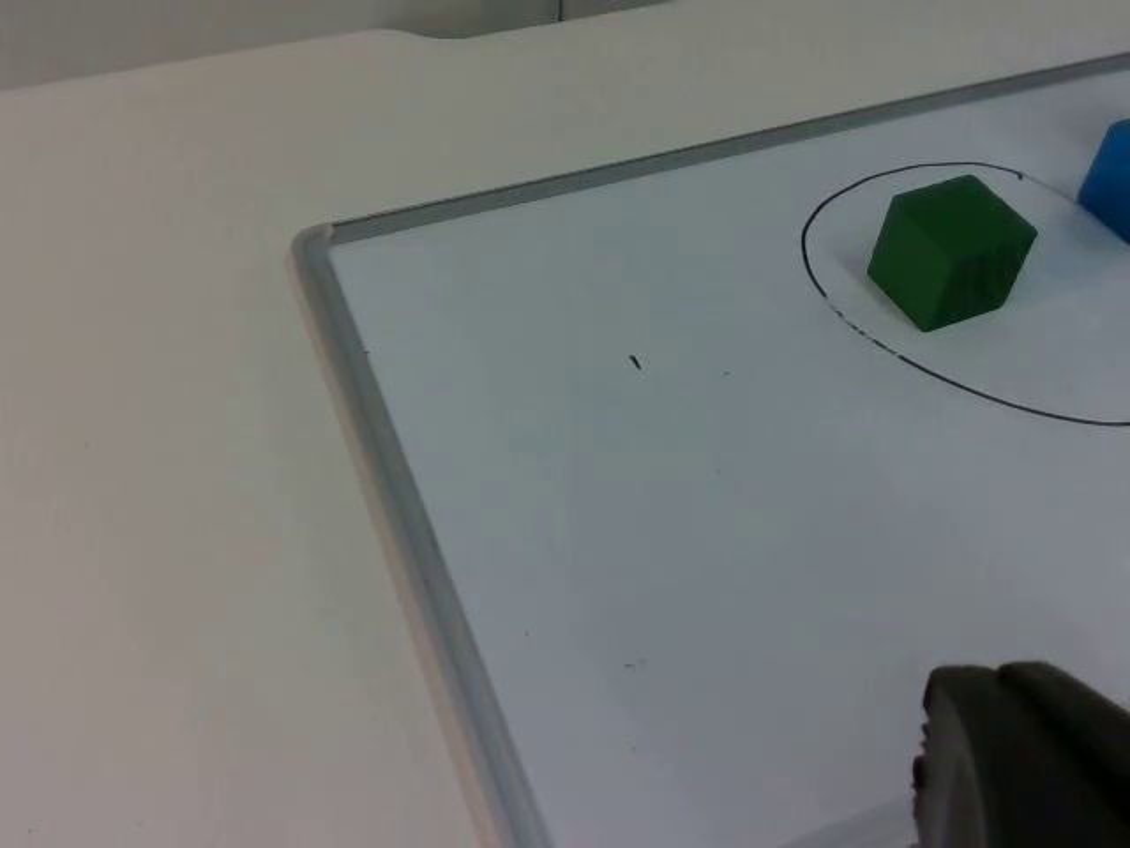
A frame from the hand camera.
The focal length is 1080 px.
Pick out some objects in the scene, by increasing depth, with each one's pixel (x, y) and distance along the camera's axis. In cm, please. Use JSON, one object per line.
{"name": "whiteboard", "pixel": [696, 523], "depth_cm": 46.4}
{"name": "green cube", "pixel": [950, 251], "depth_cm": 50.8}

